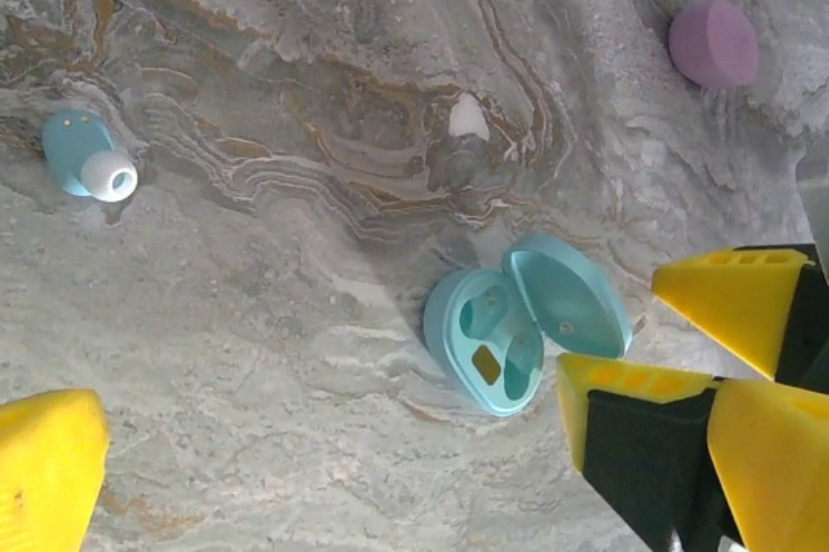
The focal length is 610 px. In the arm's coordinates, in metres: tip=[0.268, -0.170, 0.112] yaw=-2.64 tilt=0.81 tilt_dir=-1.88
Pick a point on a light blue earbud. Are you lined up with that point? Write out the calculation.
Light blue earbud: at (88, 154)
Going straight down, the gripper lands at: (193, 334)
Offset right in the picture ≈ -0.031 m
Offset up in the picture ≈ 0.047 m
Picture right, in the arm's axes = (cos(yaw), sin(yaw)) = (cos(-2.64), sin(-2.64)) = (-0.877, -0.481)
Picture up, in the arm's axes = (-sin(yaw), cos(yaw)) = (0.481, -0.877)
Move = offset right × picture right + offset up × picture up = -0.031 × (-0.877, -0.481) + 0.047 × (0.481, -0.877) = (0.050, -0.026) m
Target = tip + move = (0.268, -0.170) + (0.050, -0.026) = (0.318, -0.196) m
Distance to move = √(0.050² + (-0.026)²) = 0.056 m
Lined up (within 0.02 m)? 0.056 ≥ 0.02, so no
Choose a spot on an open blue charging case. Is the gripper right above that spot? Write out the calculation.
Open blue charging case: at (524, 321)
Going straight down, the gripper lands at: (193, 334)
Offset right in the picture ≈ 0.119 m
Offset up in the picture ≈ -0.004 m
Picture right, in the arm's axes = (cos(yaw), sin(yaw)) = (cos(-2.64), sin(-2.64)) = (-0.877, -0.481)
Picture up, in the arm's axes = (-sin(yaw), cos(yaw)) = (0.481, -0.877)
Move = offset right × picture right + offset up × picture up = 0.119 × (-0.877, -0.481) + (-0.004) × (0.481, -0.877) = (-0.106, -0.054) m
Target = tip + move = (0.268, -0.170) + (-0.106, -0.054) = (0.162, -0.224) m
Distance to move = √((-0.106)² + (-0.054)²) = 0.119 m
Lined up (within 0.02 m)? 0.119 ≥ 0.02, so no
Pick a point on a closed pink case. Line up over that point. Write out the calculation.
Closed pink case: at (712, 42)
Going straight down, the gripper lands at: (193, 334)
Offset right in the picture ≈ 0.255 m
Offset up in the picture ≈ 0.127 m
Picture right, in the arm's axes = (cos(yaw), sin(yaw)) = (cos(-2.64), sin(-2.64)) = (-0.877, -0.481)
Picture up, in the arm's axes = (-sin(yaw), cos(yaw)) = (0.481, -0.877)
Move = offset right × picture right + offset up × picture up = 0.255 × (-0.877, -0.481) + 0.127 × (0.481, -0.877) = (-0.163, -0.234) m
Target = tip + move = (0.268, -0.170) + (-0.163, -0.234) = (0.105, -0.404) m
Distance to move = √((-0.163)² + (-0.234)²) = 0.285 m
Lined up already (within 0.02 m)? 0.285 ≥ 0.02, so no
